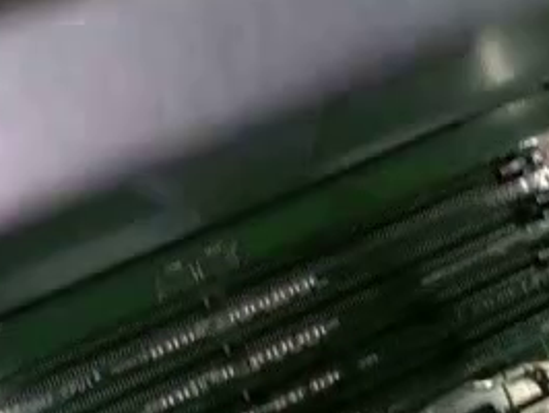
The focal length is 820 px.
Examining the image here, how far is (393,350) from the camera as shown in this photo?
175mm

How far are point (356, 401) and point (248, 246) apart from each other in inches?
1.56

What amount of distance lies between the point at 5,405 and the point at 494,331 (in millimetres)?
101

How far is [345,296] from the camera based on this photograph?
0.175 m

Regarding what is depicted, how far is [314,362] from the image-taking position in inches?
6.87

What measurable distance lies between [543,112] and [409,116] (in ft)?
0.146

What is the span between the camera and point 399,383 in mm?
174

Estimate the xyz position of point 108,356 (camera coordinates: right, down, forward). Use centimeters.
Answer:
(-3.3, 3.0, 17.5)

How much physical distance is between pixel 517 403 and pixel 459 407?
0.041 ft

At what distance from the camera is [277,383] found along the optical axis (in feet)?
0.572

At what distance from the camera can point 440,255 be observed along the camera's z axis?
176 mm

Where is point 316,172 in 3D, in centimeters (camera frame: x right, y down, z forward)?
(0.9, -0.7, 17.3)

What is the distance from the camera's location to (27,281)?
17.1cm

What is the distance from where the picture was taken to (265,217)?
6.99 inches

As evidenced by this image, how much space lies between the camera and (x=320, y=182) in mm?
178

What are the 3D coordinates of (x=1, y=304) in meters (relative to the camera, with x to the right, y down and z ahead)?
(-0.054, 0.019, 0.176)

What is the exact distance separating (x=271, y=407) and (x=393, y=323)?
31 millimetres
